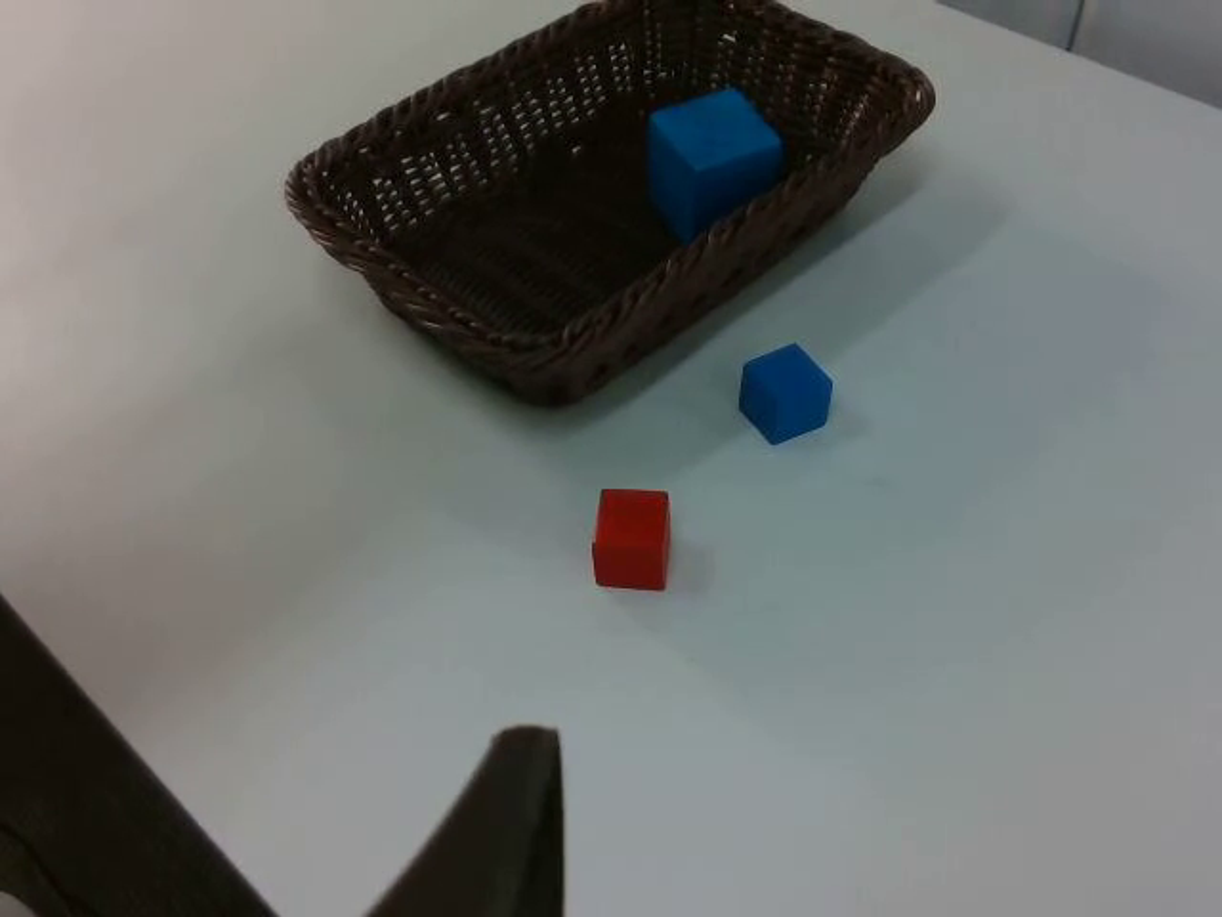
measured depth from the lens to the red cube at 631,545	454 mm.
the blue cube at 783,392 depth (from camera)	508 mm.
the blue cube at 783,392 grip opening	42 mm.
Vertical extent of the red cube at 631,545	27 mm.
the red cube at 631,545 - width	29 mm.
